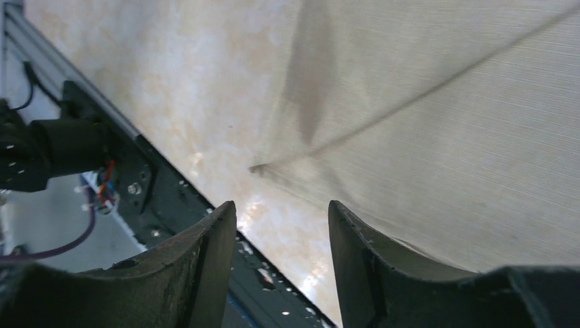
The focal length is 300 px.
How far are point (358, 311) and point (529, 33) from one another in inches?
5.92

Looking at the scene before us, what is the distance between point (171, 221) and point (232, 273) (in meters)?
0.091

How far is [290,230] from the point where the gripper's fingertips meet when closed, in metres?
0.093

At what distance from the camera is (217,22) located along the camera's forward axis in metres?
0.238

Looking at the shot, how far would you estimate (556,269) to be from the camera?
0.112 ft

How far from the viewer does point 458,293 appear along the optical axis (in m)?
0.043

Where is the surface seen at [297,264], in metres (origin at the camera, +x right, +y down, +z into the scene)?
(0.006, 0.079, 0.239)

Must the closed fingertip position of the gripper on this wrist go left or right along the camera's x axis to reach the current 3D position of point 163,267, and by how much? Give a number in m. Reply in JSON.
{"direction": "left", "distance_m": 0.026}

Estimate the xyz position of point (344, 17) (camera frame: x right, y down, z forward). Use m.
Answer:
(0.034, -0.092, 0.183)

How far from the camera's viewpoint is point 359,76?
0.184 meters

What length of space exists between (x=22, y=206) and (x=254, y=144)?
0.598 m

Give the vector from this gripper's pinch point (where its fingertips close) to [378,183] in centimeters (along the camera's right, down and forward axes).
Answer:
(6.1, -0.9, 4.2)

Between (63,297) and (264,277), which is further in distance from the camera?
(264,277)

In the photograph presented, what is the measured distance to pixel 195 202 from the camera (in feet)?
0.954

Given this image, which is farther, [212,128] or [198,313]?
[212,128]

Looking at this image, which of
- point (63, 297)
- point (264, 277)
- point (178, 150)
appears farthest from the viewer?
point (178, 150)

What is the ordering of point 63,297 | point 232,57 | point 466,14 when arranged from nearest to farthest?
1. point 63,297
2. point 466,14
3. point 232,57

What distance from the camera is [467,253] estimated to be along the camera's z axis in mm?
170

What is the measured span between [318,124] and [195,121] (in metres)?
0.127

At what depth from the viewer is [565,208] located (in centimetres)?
14.3

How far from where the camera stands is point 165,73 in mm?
284

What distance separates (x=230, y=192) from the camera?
0.265 metres

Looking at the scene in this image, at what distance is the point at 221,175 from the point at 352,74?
14.6cm

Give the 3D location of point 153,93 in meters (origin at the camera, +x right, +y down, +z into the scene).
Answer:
(-0.139, -0.073, 0.299)

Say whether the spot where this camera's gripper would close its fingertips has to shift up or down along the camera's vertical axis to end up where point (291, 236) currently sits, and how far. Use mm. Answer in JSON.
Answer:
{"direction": "down", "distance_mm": 36}

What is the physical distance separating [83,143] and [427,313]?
1.211ft
